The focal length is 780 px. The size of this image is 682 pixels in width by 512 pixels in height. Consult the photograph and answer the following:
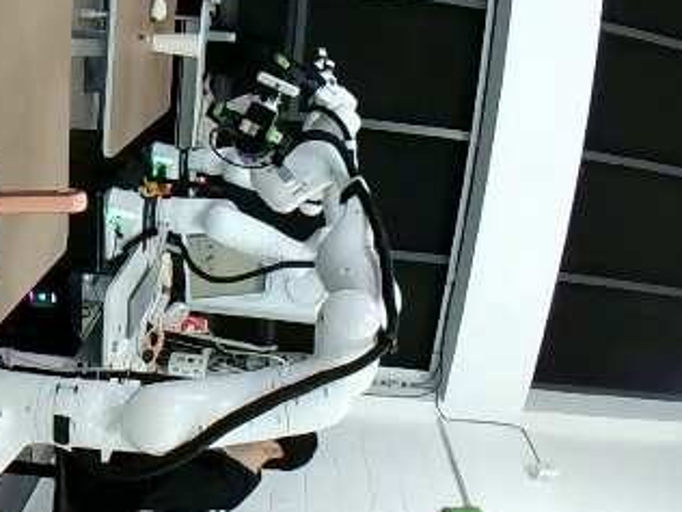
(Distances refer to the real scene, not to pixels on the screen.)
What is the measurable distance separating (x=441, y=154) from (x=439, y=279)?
854 mm

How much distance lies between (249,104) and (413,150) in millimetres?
3709

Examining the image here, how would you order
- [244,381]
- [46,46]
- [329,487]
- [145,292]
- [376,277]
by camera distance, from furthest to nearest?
[329,487]
[145,292]
[376,277]
[244,381]
[46,46]

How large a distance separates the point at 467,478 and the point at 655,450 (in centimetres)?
151.8

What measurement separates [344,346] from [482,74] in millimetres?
3946

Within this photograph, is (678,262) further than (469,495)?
Yes

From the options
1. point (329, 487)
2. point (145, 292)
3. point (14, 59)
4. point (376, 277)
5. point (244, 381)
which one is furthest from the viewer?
point (329, 487)

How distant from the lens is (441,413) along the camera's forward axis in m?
5.264

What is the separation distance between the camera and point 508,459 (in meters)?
4.776

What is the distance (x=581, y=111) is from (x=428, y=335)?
1856mm

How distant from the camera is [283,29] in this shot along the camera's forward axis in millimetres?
4720

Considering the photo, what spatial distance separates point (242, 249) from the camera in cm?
228.2

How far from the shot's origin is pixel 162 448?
1.092m

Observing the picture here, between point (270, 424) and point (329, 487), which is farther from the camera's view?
point (329, 487)

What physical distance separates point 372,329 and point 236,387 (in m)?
0.234

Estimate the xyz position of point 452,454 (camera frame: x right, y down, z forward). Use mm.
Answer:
(712, 1213, 4731)

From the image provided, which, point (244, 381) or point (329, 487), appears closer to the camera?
point (244, 381)

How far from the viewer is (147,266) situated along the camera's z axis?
8.478ft

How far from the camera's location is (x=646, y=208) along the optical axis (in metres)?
5.080

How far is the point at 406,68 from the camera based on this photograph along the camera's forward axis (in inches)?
190.05

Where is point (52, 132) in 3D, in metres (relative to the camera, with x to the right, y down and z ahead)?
(-0.417, -0.186, 1.084)

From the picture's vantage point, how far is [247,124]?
1360 mm

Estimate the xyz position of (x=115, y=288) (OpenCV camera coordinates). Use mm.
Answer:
(-664, 93, 2243)
